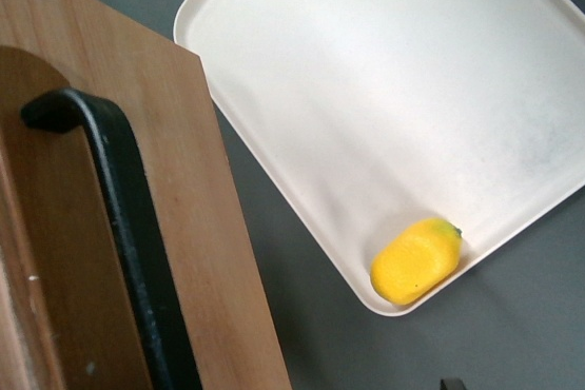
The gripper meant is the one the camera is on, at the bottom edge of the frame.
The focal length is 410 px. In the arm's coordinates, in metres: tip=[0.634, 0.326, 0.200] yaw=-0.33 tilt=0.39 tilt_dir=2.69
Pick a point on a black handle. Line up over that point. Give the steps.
Black handle: at (127, 237)
Spot straight below the gripper: (416, 296)
Error right in the image ≈ -0.031 m
Error up in the image ≈ 0.060 m
Image right, in the arm's axes = (cos(yaw), sin(yaw)) = (cos(-0.33), sin(-0.33)) = (0.946, -0.324)
Image up, in the arm's axes = (-sin(yaw), cos(yaw)) = (0.324, 0.946)
Move = error right × image right + error up × image up = -0.031 × (0.946, -0.324) + 0.060 × (0.324, 0.946) = (-0.010, 0.067) m
New position = tip + move = (0.634, 0.326) + (-0.010, 0.067) = (0.624, 0.393) m
Length of the move = √((-0.010)² + 0.067²) = 0.068 m
Lined up before moving (within 0.02 m)? 0.068 ≥ 0.02, so no
